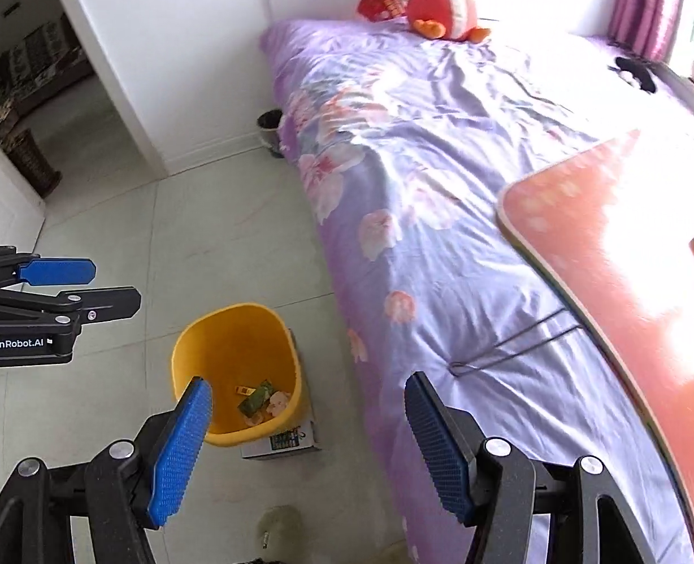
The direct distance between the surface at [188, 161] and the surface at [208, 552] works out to 1.442 m.
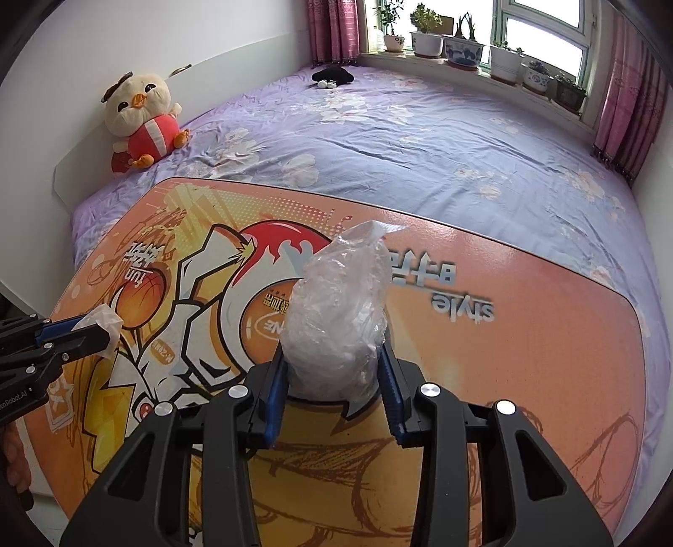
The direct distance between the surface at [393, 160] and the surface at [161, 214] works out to 0.618 m.
